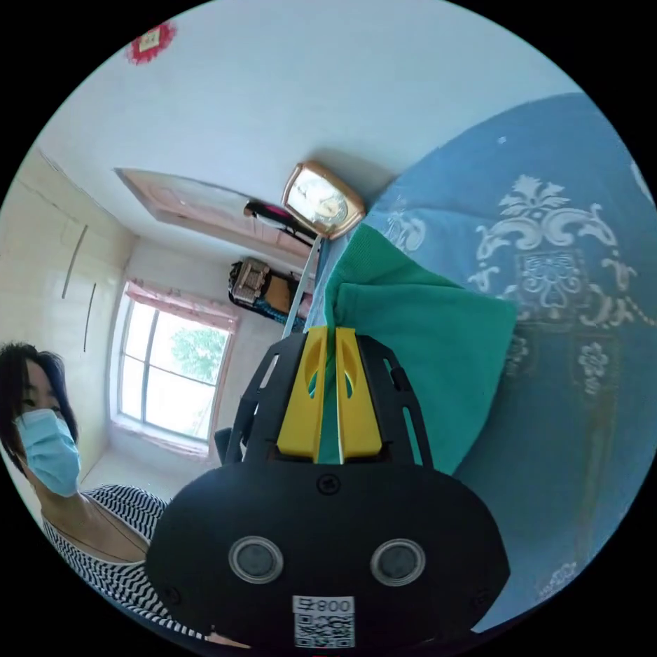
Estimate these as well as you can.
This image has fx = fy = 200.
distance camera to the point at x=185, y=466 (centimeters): 318
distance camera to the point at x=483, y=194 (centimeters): 37
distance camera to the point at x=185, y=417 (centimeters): 368
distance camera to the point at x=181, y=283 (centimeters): 334
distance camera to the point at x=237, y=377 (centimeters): 396
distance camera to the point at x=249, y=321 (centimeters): 399
